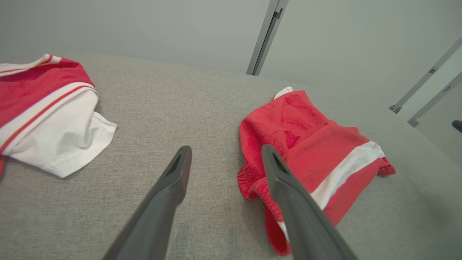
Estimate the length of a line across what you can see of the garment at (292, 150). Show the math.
Real span ≈ 17.5 cm
Edges: (261, 106), (341, 218)
Apparent span = sqrt((341 - 261)^2 + (218 - 106)^2) = 138 px
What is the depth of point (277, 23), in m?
0.653
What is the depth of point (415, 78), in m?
1.001
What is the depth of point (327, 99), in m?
0.461
